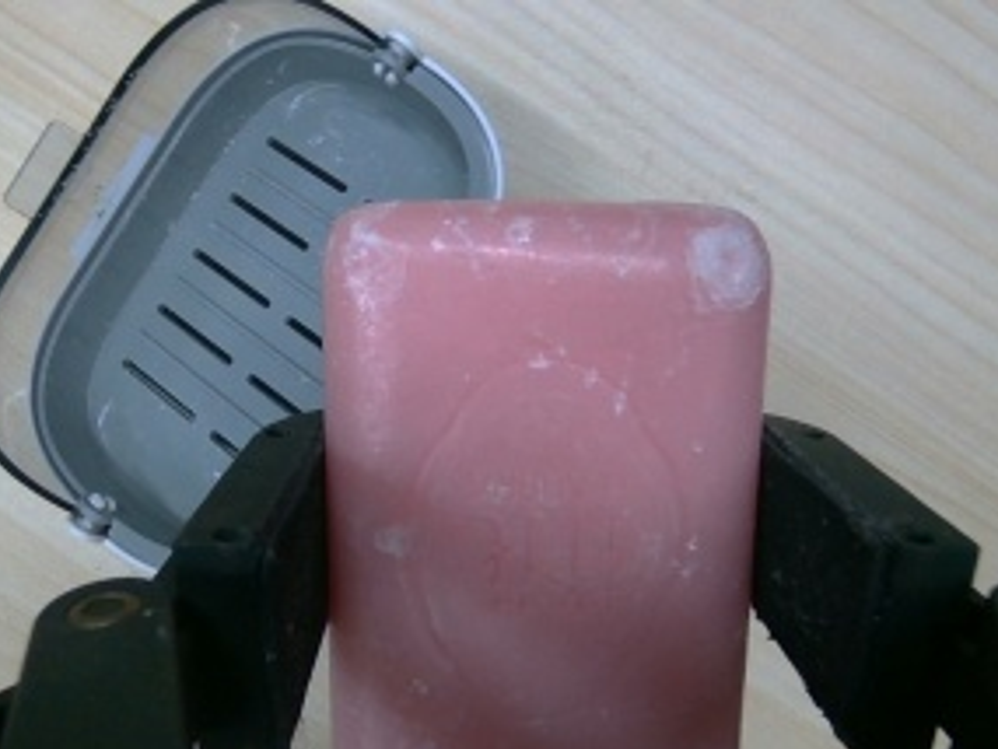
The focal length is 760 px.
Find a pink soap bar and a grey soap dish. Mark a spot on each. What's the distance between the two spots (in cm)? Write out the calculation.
Pink soap bar: at (548, 327), depth ≈ 8.0 cm
Grey soap dish: at (278, 117), depth ≈ 18.8 cm
Gap across the image ≈ 8.6 cm
Depth gap = 18.8 − 8.0 = 10.8 cm
Total distance = √(gap across the image² + depth gap²) = √(8.6² + 10.8²) = 13.8 cm
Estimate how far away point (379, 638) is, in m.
0.085
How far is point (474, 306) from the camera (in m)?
0.080
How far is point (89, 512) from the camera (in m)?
0.173
